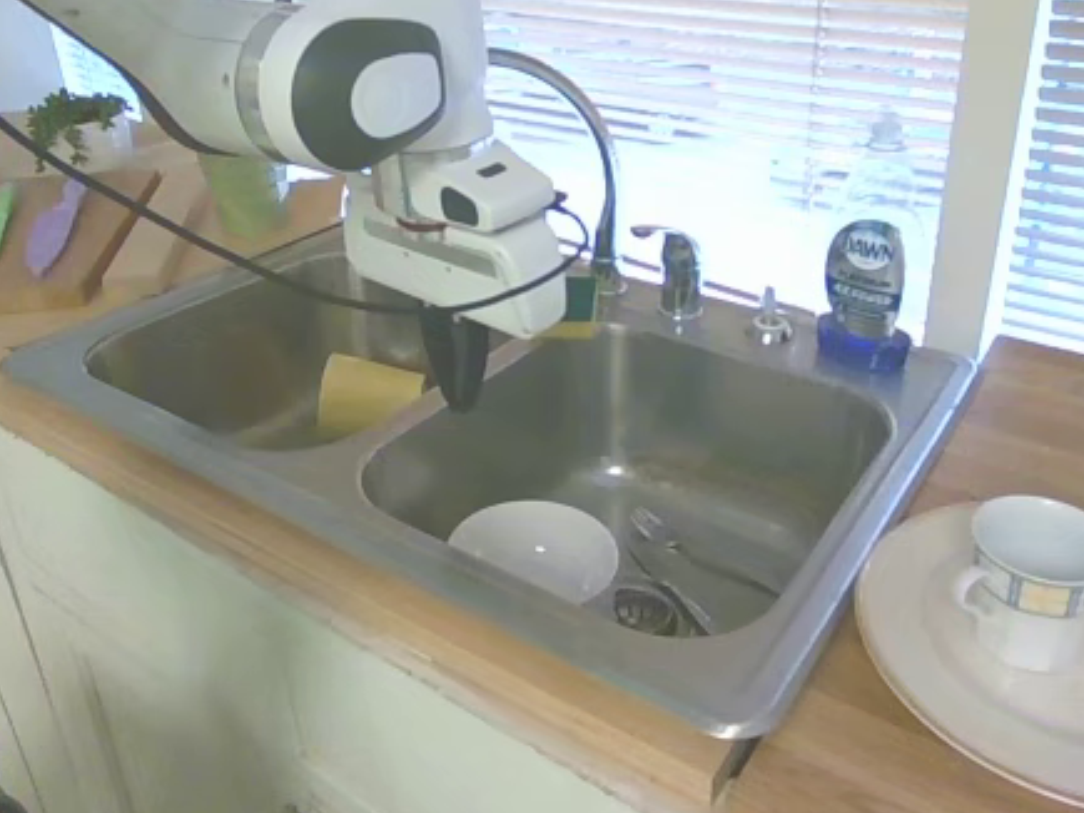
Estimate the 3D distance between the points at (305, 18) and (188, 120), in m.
0.109
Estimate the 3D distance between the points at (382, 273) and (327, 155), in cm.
20.2
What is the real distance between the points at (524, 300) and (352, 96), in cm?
17.4
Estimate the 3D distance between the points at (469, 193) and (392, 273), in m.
0.139
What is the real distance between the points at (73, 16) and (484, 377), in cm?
36.3
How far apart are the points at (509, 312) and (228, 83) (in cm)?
22.3
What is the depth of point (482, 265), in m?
0.657
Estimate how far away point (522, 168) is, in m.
0.652
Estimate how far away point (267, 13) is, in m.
0.559
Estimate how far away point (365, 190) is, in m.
0.717
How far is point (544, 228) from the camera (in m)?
0.645
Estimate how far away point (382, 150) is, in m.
0.561
